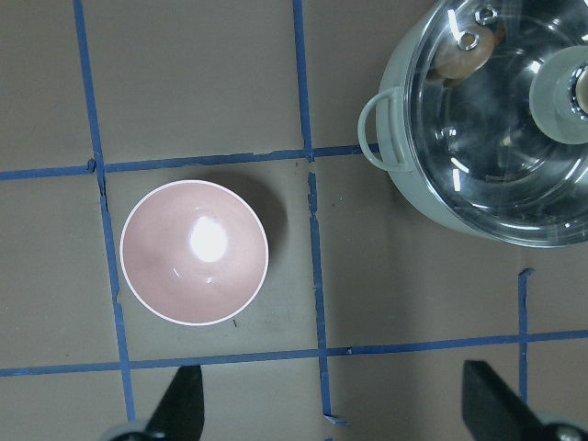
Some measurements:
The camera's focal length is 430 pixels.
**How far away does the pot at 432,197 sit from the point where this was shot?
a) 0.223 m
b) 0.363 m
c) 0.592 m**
b) 0.363 m

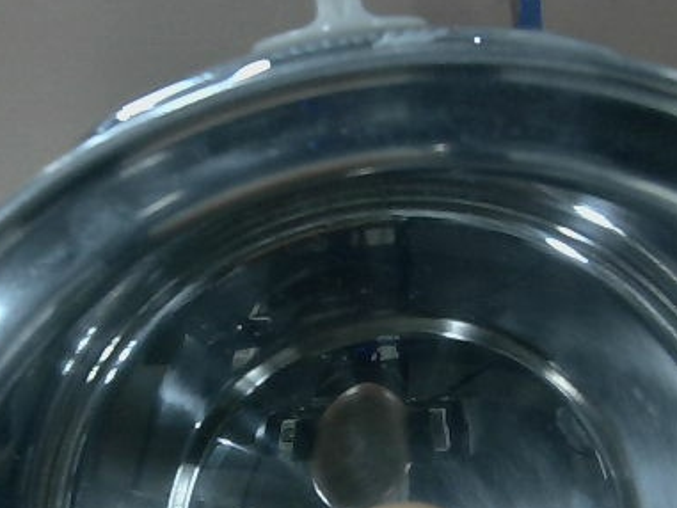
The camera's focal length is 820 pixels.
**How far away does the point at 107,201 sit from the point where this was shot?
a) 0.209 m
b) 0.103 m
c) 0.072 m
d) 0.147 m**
d) 0.147 m

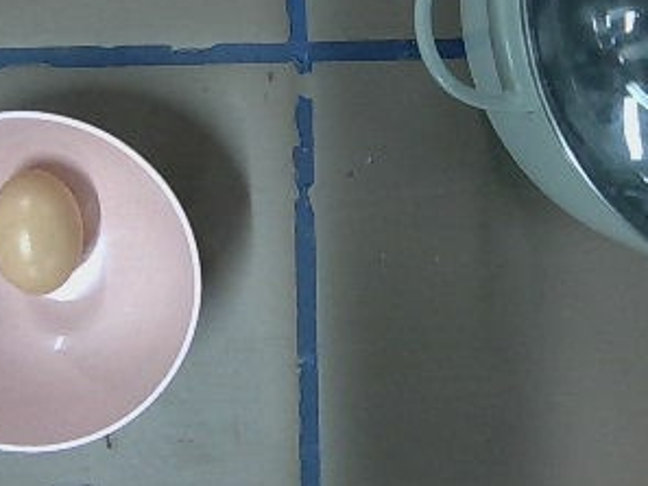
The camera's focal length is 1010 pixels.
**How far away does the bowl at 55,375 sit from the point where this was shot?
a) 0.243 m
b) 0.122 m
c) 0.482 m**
c) 0.482 m

